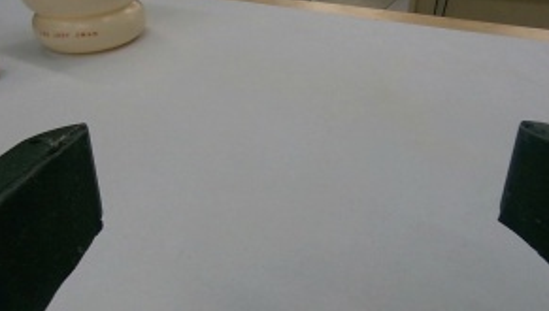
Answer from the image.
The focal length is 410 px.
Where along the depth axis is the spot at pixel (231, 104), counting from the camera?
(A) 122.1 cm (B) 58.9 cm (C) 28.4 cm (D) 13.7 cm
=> (C) 28.4 cm
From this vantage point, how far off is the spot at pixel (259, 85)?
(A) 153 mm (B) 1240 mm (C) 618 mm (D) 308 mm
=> (D) 308 mm
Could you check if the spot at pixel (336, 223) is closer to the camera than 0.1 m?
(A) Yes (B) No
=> (B) No
